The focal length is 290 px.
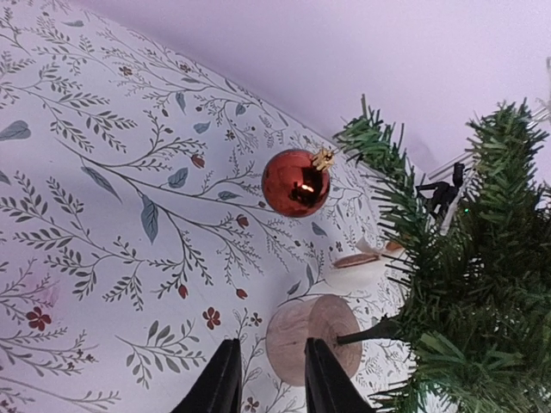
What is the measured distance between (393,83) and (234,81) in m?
0.292

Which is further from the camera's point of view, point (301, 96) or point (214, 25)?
point (301, 96)

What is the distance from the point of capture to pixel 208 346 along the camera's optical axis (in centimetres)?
19.9

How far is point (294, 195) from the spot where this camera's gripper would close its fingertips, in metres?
0.100

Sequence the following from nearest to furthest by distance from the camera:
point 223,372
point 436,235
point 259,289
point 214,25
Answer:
point 223,372, point 436,235, point 259,289, point 214,25

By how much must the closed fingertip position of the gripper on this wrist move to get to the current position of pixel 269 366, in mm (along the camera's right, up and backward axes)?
(-3, -89, -133)

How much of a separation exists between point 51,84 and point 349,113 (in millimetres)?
496

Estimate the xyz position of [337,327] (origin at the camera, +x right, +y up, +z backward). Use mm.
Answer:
(57, -109, -238)

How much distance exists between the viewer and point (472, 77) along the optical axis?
482 millimetres

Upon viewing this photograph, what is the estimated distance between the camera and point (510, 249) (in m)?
0.126

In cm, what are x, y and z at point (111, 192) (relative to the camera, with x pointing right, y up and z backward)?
(-12.2, 0.8, -20.0)

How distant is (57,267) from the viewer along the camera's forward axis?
147 mm

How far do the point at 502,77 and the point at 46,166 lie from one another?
31.34 inches

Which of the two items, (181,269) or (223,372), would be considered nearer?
(223,372)

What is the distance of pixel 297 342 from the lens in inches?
8.46

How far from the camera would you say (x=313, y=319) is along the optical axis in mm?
222

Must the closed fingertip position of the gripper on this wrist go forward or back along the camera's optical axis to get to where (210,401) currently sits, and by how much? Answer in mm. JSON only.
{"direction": "back", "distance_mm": 35}

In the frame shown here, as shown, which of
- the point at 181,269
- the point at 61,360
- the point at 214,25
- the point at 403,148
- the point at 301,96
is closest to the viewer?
the point at 61,360

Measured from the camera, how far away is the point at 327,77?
1.507ft

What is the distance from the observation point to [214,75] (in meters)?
0.380

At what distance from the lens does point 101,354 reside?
0.142 m

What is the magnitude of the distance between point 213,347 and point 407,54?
513 mm

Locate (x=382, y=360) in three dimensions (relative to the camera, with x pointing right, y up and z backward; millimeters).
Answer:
(153, -221, -349)

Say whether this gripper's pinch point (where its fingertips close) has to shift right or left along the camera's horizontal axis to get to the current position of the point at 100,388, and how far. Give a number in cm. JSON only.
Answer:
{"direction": "left", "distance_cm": 10.3}

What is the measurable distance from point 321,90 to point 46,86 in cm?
42.0

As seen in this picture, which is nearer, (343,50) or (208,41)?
(208,41)

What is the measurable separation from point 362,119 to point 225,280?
0.168m
